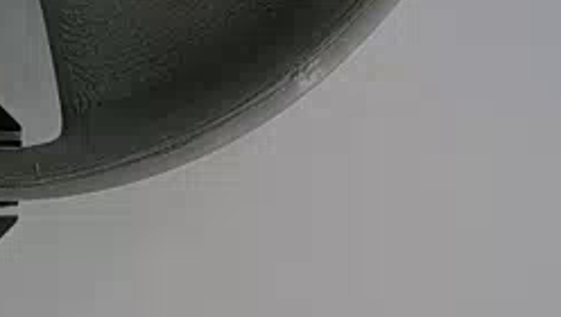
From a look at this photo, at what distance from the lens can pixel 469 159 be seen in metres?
0.225

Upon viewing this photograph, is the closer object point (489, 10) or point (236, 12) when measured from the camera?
point (236, 12)

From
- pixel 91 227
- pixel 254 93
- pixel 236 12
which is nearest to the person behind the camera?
pixel 254 93

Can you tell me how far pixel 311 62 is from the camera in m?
0.126

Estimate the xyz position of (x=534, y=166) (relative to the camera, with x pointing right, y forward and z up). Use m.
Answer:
(0.109, 0.228, -0.004)

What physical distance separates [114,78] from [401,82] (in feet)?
0.414

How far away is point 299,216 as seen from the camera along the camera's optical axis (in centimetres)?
22.3

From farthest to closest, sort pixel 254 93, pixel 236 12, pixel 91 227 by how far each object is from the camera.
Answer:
pixel 91 227 > pixel 236 12 > pixel 254 93

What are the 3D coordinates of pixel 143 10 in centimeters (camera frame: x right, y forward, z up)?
(-4.2, 14.5, 4.5)

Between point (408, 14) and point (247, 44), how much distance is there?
99mm

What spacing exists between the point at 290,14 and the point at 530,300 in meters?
0.179

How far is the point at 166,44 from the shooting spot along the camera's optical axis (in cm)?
14.5

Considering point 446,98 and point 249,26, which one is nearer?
point 249,26

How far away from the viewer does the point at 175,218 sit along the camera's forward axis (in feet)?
0.716

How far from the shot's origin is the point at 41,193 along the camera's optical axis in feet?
0.398

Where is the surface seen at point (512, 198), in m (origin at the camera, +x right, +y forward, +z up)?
(0.101, 0.229, -0.018)

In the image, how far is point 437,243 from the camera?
0.229m

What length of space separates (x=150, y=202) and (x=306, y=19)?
4.70 inches

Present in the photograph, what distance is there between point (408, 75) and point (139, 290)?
15.4cm

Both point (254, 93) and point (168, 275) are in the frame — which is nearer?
point (254, 93)

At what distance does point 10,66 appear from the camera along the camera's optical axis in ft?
0.671

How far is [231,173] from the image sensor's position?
0.218 meters

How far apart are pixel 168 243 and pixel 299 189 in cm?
6.5
